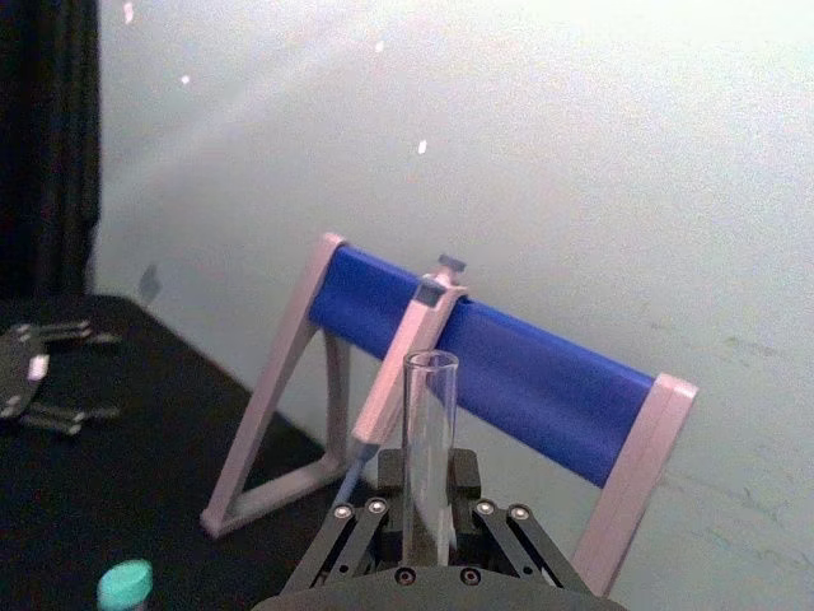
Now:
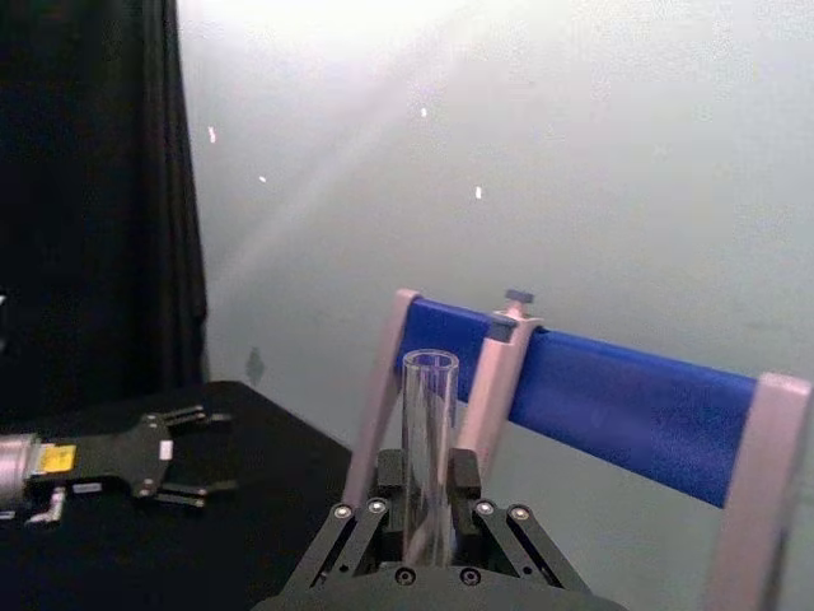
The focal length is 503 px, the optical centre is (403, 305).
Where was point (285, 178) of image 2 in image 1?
[211, 85]
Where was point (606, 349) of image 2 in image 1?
[524, 329]
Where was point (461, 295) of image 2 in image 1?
[385, 248]
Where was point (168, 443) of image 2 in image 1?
[41, 360]
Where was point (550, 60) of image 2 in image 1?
[519, 24]
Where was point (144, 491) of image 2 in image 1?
[7, 412]
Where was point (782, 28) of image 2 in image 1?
[737, 51]
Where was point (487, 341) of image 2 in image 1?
[413, 304]
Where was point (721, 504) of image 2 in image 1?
[601, 485]
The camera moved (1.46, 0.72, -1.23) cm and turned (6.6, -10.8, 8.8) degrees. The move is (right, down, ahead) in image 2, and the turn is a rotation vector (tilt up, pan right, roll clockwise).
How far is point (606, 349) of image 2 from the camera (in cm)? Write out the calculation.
In image 1: (524, 329)
Lens distortion: small
Corrected for the turn = (524, 329) rotated by (-6.6, 10.8, -8.8) degrees = (639, 363)
Disparity in x = 639 - 606 = 33 px
Pixels from centre = 639 - 403 = 236 px
Depth = (focal length × move right - pixels from centre × move ahead) / disparity = (503 × 1.46 - 236 × (-1.23)) / 33 = (734.38 - (-290.28)) / 33 = 1024.66 / 33 = 31.1 cm
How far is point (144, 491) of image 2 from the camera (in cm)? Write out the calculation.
In image 1: (7, 412)
Lens distortion: small
Corrected for the turn = (7, 412) rotated by (-6.6, 10.8, -8.8) degrees = (154, 507)
Disparity in y = 507 - 491 = 16 px
Pixels from centre = 507 - 305 = 202 px
Depth = (focal length × move down - pixels from centre × move ahead) / disparity = (503 × 0.72 - 202 × (-1.23)) / 16 = (362.16 - (-248.46)) / 16 = 610.62 / 16 = 38.2 cm
